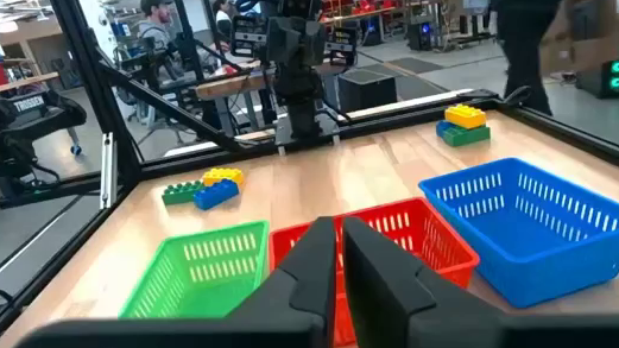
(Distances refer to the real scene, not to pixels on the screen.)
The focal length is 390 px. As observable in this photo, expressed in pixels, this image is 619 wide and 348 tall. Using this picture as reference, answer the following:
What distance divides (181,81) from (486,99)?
1.775 m

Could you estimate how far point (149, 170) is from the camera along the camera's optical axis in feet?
2.482

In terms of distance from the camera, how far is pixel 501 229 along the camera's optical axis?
1.266 ft

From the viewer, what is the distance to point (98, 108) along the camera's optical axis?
69.8 centimetres

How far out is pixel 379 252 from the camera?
0.081 metres

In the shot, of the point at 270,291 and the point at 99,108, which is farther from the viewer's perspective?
the point at 99,108

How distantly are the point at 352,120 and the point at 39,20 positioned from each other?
15.640 feet

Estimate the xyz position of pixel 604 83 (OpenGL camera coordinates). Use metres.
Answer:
(2.313, 0.708, -2.991)

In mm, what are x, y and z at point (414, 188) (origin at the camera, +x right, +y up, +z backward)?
(138, -19, -509)

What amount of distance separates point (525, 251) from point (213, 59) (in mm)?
2188

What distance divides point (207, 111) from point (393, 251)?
7.149 ft

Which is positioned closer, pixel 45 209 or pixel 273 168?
pixel 273 168

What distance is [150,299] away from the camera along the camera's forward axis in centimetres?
33.3

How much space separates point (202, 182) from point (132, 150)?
0.688 ft

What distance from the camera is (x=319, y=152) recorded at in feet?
2.318

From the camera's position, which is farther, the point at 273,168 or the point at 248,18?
the point at 273,168

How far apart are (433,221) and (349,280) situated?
0.851 ft

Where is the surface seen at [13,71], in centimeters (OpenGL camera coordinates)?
(-281.9, 97.1, -357.5)

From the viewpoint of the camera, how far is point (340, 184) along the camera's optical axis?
566 mm

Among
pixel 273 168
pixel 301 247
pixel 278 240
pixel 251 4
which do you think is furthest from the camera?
pixel 273 168

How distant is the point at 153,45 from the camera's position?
6.696ft

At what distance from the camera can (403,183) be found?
1.739 feet

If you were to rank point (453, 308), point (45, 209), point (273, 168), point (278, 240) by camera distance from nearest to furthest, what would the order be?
point (453, 308)
point (278, 240)
point (273, 168)
point (45, 209)
